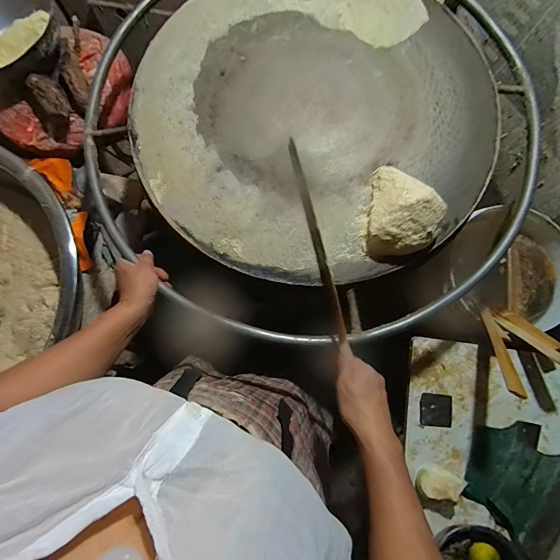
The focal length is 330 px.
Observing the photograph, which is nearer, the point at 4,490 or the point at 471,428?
the point at 4,490

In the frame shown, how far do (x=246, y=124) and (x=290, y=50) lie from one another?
6.77 inches

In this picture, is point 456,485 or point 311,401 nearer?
point 456,485

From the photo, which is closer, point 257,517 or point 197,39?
point 257,517

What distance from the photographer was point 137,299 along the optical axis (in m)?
0.484

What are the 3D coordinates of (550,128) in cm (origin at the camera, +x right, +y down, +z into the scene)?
(61.8, -34.6, 76.1)

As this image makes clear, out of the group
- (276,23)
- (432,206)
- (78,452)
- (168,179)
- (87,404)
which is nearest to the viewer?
(78,452)

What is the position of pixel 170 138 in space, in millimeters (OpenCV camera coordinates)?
(-190, -244, 576)

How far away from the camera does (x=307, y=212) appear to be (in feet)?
1.775

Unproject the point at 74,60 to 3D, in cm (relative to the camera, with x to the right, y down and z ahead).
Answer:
(-45.6, -48.6, 73.9)

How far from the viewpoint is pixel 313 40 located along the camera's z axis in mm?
613

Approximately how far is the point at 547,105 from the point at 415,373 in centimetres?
66.8

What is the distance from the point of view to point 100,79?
2.099 feet

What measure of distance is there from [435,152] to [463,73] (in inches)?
6.84

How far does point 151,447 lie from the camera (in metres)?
0.226

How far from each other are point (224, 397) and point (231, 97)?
49.8cm

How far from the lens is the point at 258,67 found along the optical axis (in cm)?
59.9

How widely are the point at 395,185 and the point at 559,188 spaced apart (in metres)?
0.591

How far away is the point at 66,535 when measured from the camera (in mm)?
166

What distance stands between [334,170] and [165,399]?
17.59 inches

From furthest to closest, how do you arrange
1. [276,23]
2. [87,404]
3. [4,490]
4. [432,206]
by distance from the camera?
[276,23], [432,206], [87,404], [4,490]

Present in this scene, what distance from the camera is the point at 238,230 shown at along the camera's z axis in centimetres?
54.2

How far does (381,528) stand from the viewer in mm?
341
